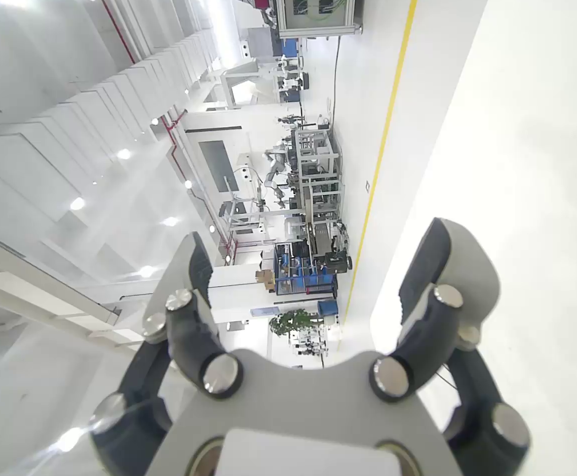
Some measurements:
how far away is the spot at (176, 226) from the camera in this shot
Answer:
Roughly 5.54 m
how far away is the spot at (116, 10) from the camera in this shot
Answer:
Roughly 3.25 m
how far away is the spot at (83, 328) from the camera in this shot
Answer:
Roughly 4.46 m
